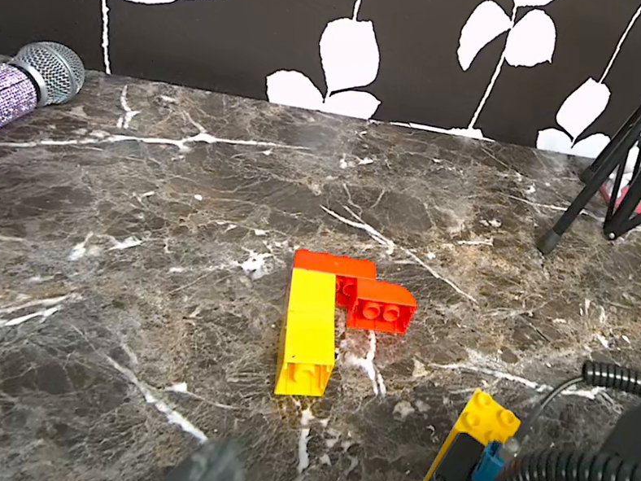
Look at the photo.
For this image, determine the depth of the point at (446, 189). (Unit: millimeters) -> 616 millimeters
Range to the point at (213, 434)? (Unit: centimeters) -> 37.6 centimeters
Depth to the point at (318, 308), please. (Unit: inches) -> 16.3 inches
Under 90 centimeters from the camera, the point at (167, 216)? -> Yes
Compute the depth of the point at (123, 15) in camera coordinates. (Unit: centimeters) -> 61.4 centimeters
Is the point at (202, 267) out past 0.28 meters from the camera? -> Yes
